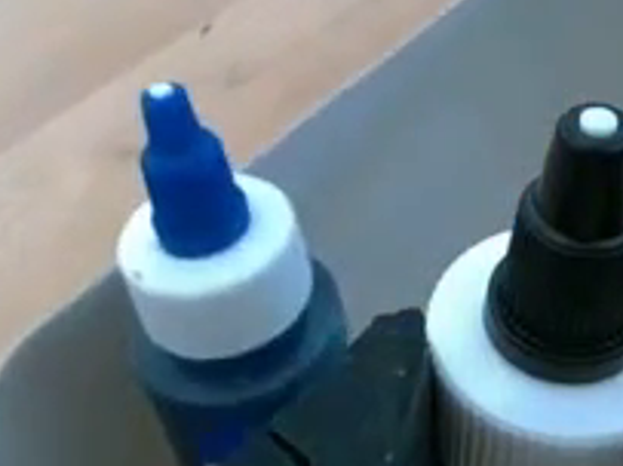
Q: whether the black-tipped bottle at pixel (572, 335) is farther from the viewer than the blue-tipped bottle at pixel (201, 262)
(1) No
(2) Yes
A: 1
Q: depth of pixel (474, 305)
(1) 216 millimeters
(2) 465 millimeters
(3) 101 millimeters
A: 3
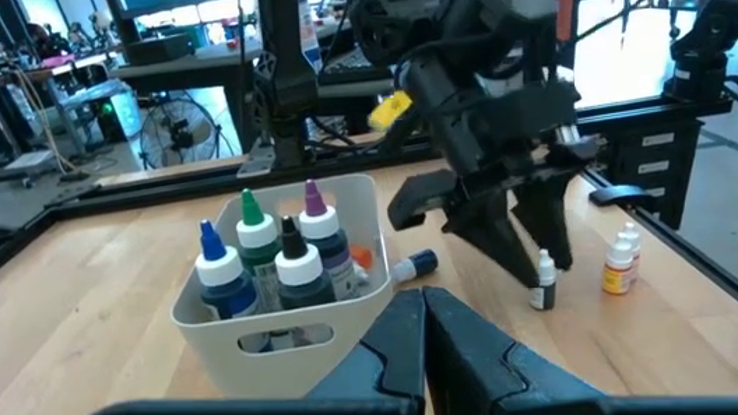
Q: whether the tray at pixel (343, 312) is farther from the viewer than pixel (132, 306)
(1) No
(2) Yes
A: 1
Q: depth of pixel (576, 196)
(1) 921 millimeters
(2) 497 millimeters
A: 2
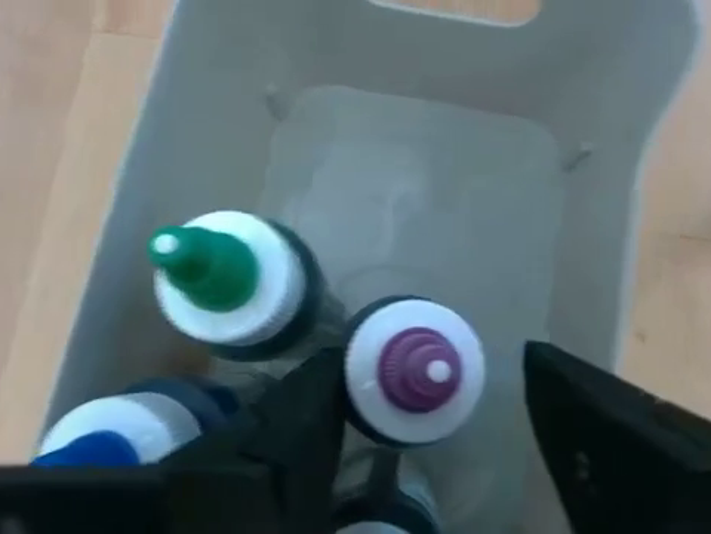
Q: whether pixel (157, 404) is farther from the viewer than pixel (18, 377)
(1) Yes
(2) No
A: 2
Q: depth of pixel (314, 236)
(1) 319 millimeters
(2) 199 millimeters
(3) 511 millimeters
(4) 124 millimeters
A: 2
